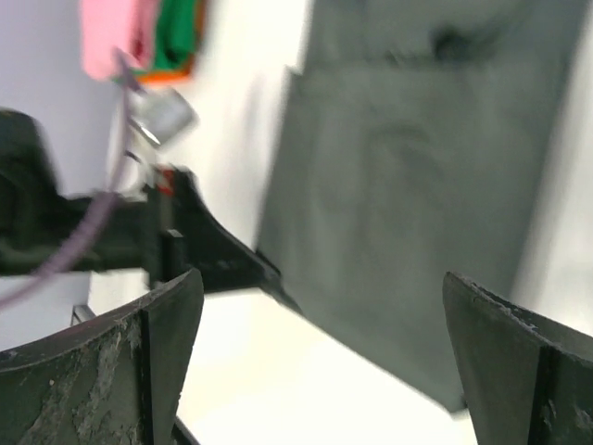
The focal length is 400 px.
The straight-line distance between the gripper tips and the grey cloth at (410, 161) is fifteen centimetres.
